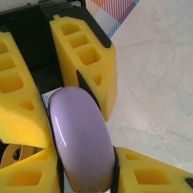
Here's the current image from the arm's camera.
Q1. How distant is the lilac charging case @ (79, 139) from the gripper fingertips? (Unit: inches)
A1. Roughly 1.2 inches.

